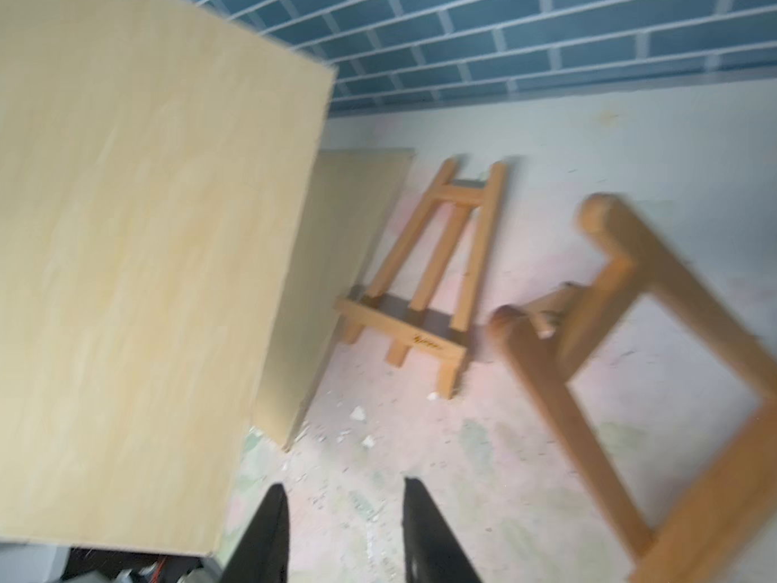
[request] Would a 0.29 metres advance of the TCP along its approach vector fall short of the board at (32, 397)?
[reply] Nope.
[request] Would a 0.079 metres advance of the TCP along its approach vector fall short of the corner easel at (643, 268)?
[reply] Yep.
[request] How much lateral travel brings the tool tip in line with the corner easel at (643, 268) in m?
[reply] Right: 0.151 metres.
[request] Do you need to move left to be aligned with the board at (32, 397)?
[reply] Yep.
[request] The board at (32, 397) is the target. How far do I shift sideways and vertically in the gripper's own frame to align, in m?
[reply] Left: 0.226 metres, then down: 0.109 metres.
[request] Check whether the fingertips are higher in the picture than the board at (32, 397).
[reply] Nope.
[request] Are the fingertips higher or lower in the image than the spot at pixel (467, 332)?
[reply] Lower.
